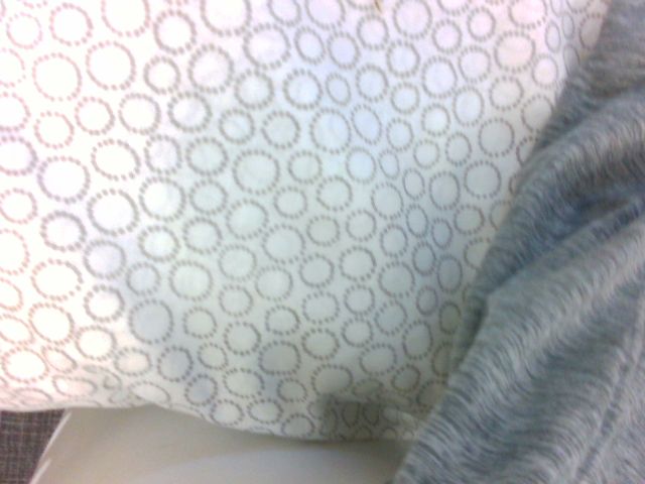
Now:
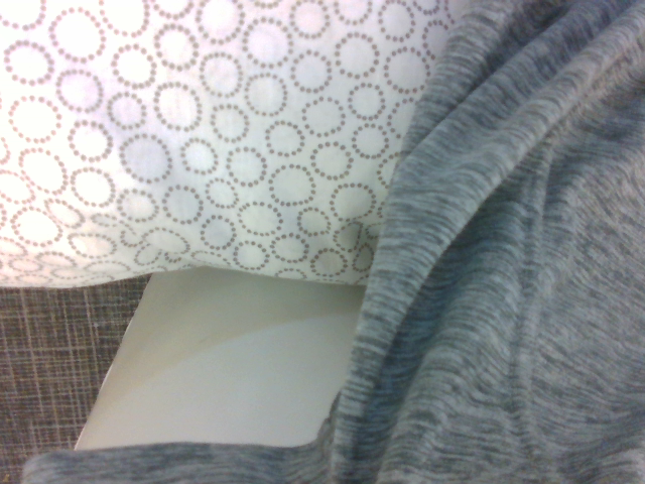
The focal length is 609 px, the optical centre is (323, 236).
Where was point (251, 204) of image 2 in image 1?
[238, 369]
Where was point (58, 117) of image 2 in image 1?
[80, 274]
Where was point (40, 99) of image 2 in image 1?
[68, 257]
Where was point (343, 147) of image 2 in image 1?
[332, 334]
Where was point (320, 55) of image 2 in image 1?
[328, 256]
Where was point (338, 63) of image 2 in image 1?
[342, 263]
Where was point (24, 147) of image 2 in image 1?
[39, 296]
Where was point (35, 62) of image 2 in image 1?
[72, 224]
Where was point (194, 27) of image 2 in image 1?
[224, 217]
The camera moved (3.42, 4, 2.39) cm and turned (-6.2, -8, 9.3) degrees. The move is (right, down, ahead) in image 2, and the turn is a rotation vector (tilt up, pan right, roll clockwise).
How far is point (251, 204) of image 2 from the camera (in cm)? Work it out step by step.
Match in image 1: (238, 369)
Lens distortion: small
Without the rotation = (238, 369) rotated by (6.2, 8, -9.3) degrees = (341, 306)
Disparity in y = 306 - 204 = 102 px
Pixels from centre = 306 - 236 = 70 px
Depth = (focal length * move down - pixels from centre * move ahead) / disparity = (609 * 4 - 70 * 2.39) / 102 = (2436 - 167.3) / 102 = 2268.7 / 102 = 22.2 cm
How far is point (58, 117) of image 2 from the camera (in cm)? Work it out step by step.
Match in image 1: (80, 274)
Lens distortion: small
Without the rotation = (80, 274) rotated by (6.2, 8, -9.3) degrees = (178, 238)
Disparity in y = 238 - 117 = 121 px
Pixels from centre = 238 - 236 = 2 px
Depth = (focal length * move down - pixels from centre * move ahead) / disparity = (609 * 4 - 2 * 2.39) / 121 = (2436 - 4.78) / 121 = 2431.22 / 121 = 20.1 cm
